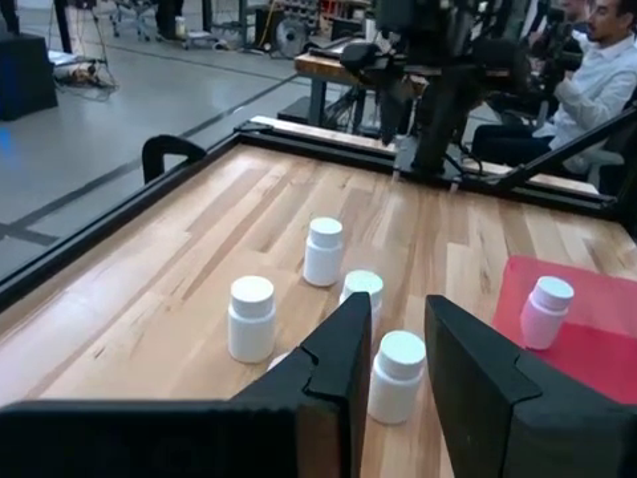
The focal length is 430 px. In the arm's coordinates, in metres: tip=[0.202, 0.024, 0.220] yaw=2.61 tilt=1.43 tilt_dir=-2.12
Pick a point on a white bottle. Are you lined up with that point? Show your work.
White bottle: at (401, 357)
Spot straight below the gripper: below the image
Gap right in the image ≈ 0.039 m
Gap up in the image ≈ 0.154 m
Image right, in the arm's axes = (cos(yaw), sin(yaw)) = (cos(2.61), sin(2.61)) = (-0.862, 0.507)
Image up, in the arm's axes = (-sin(yaw), cos(yaw)) = (-0.507, -0.862)
Move = gap right × image right + gap up × image up = 0.039 × (-0.862, 0.507) + 0.154 × (-0.507, -0.862) = (-0.112, -0.113) m
Goal = tip + move = (0.202, 0.024) + (-0.112, -0.113) = (0.090, -0.089) m
Distance to move = √((-0.112)² + (-0.113)²) = 0.159 m
Lined up (within 0.02 m)? 0.159 ≥ 0.02, so no
